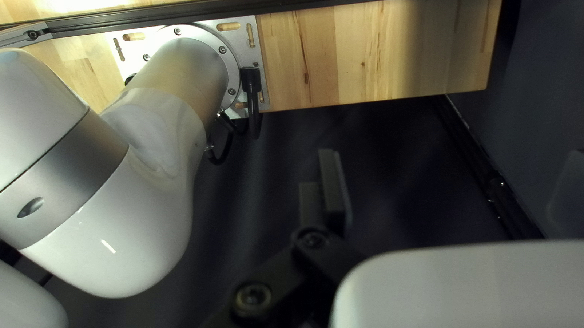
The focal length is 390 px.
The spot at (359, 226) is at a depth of 65 centimetres.
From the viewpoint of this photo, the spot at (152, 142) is 31 centimetres away.
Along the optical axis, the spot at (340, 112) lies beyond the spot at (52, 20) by 44 centimetres.
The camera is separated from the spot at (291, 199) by 72 centimetres.
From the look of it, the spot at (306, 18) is 46 centimetres from the camera.
